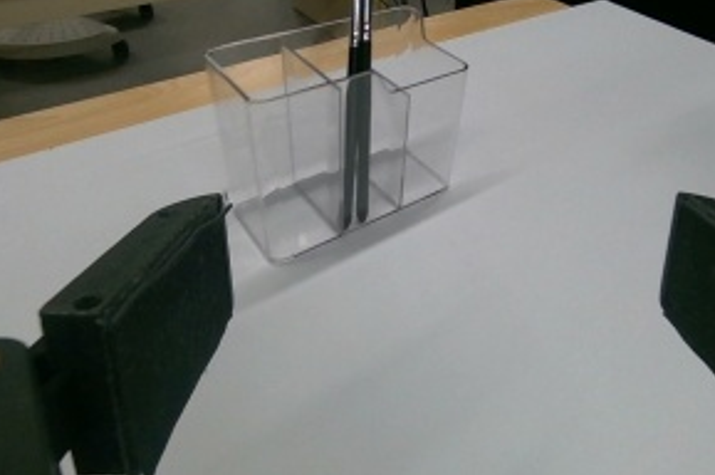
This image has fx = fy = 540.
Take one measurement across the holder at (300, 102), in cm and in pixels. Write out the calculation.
Real size ≈ 13.1 cm
Edges: (225, 159), (460, 108)
Size in the image = sqrt((460 - 225)^2 + (159 - 108)^2) = 240 px
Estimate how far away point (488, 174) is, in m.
0.36
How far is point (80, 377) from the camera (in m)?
0.06
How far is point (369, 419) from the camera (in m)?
0.22
